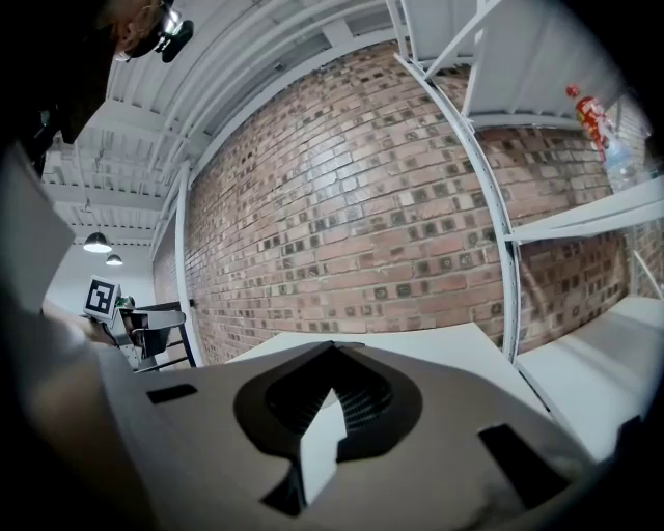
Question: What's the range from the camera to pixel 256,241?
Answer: 32 in

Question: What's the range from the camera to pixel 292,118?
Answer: 28 in

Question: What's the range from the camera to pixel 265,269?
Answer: 31 in

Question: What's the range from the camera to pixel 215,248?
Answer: 41 in

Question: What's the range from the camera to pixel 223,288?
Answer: 39 in

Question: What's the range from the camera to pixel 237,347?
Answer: 38 in

